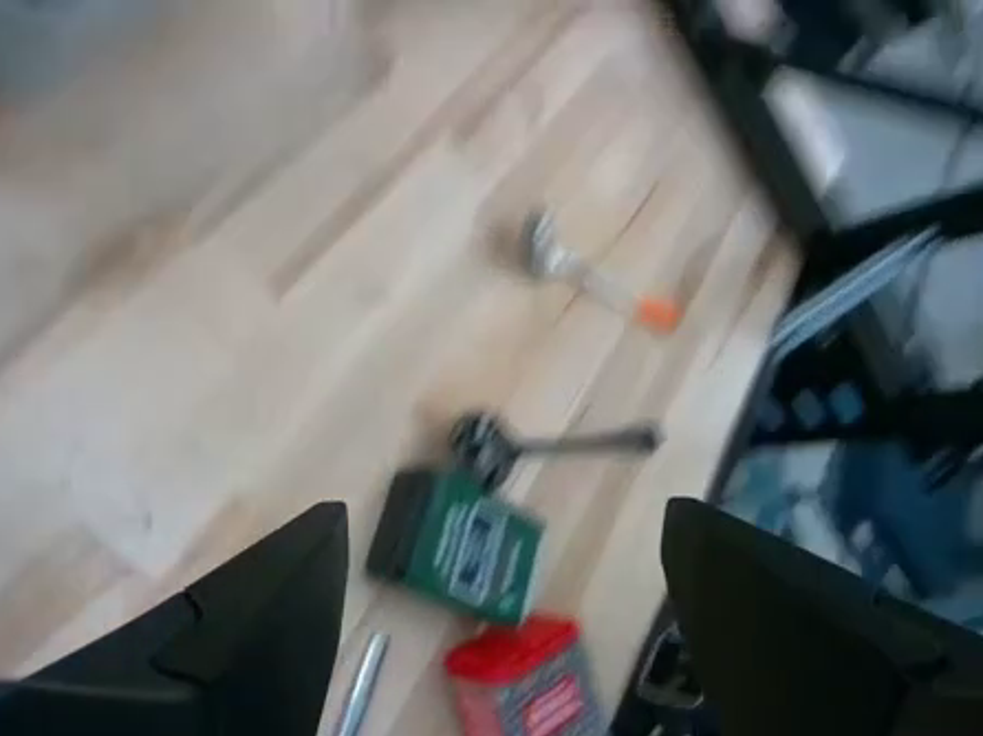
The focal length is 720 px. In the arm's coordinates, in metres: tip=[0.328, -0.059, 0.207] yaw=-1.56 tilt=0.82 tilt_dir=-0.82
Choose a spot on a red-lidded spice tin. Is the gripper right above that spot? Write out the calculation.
Red-lidded spice tin: at (519, 668)
Going straight down, the gripper lands at: (125, 523)
Offset right in the image ~ 0.168 m
Offset up in the image ~ -0.068 m
Image right, in the arm's axes = (cos(yaw), sin(yaw)) = (cos(-1.56), sin(-1.56)) = (0.011, -1.000)
Image up, in the arm's axes = (-sin(yaw), cos(yaw)) = (1.000, 0.011)
Move = offset right * image right + offset up * image up = 0.168 * (0.011, -1.000) + (-0.068) * (1.000, 0.011) = (-0.066, -0.169) m
New position = tip + move = (0.328, -0.059) + (-0.066, -0.169) = (0.262, -0.228) m
Distance to move = sqrt((-0.066)**2 + (-0.169)**2) = 0.181 m
Lined up (within 0.02 m)? 0.181 >= 0.02, so no
